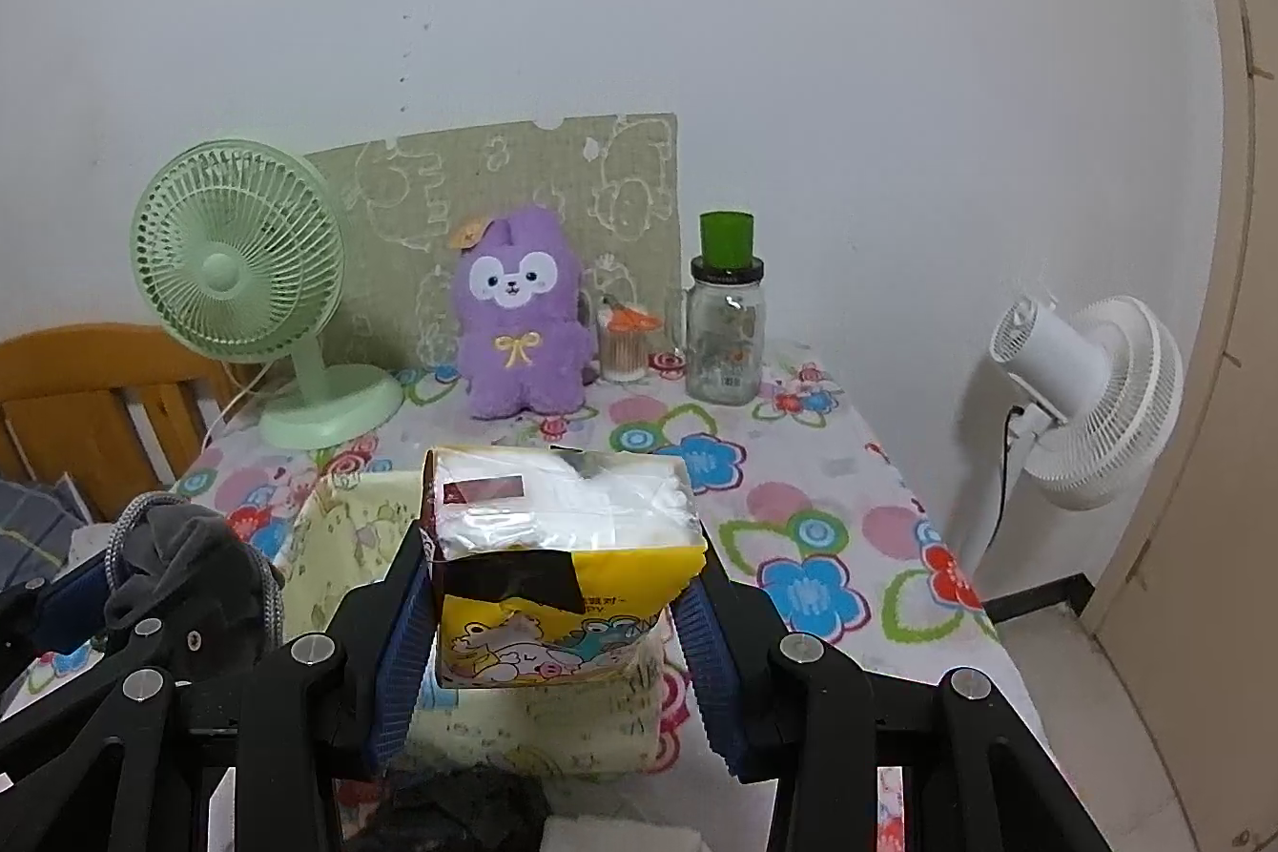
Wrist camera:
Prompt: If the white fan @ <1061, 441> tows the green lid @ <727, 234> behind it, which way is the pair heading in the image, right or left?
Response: Right

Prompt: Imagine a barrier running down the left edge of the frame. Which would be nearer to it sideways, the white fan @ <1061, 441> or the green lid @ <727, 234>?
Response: The green lid

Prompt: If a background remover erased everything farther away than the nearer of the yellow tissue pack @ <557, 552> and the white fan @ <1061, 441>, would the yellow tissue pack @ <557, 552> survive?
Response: Yes

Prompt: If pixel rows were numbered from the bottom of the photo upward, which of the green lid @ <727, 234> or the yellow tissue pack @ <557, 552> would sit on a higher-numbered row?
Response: The green lid

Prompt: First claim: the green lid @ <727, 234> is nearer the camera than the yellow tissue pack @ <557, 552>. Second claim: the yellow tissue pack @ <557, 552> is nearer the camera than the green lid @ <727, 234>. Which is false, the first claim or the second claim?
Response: The first claim

